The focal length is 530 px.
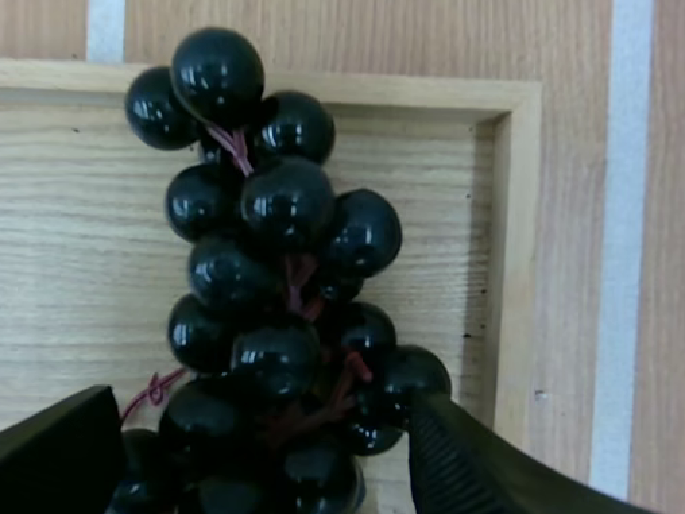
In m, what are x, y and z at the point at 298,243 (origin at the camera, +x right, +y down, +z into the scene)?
(-0.009, -0.003, 0.113)

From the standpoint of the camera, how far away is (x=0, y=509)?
0.073 m

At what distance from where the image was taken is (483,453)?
0.082 meters

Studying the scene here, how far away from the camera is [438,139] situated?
154mm

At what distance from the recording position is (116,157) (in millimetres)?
155

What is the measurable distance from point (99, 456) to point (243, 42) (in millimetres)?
92

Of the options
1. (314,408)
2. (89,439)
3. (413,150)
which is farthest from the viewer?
(413,150)

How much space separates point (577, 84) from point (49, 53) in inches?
6.50

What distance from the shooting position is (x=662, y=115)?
16.1 centimetres

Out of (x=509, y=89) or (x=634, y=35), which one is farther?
(x=634, y=35)

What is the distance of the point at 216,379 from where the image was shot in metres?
0.118

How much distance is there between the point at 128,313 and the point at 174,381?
2.5 centimetres

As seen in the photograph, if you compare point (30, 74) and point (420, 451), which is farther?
point (30, 74)

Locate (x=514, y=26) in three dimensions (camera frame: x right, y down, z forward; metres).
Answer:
(0.052, -0.070, 0.162)

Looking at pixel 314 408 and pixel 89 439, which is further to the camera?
pixel 314 408

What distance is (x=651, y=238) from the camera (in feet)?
0.530

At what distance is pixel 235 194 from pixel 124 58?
0.075m

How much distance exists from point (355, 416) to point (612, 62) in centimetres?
13.0

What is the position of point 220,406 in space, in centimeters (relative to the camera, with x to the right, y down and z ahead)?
(-2.6, 3.2, 11.2)

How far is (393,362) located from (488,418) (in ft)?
0.131

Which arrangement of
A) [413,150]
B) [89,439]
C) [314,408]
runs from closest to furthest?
[89,439], [314,408], [413,150]

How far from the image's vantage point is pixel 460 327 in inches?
6.12

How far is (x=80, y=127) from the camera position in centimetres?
15.5
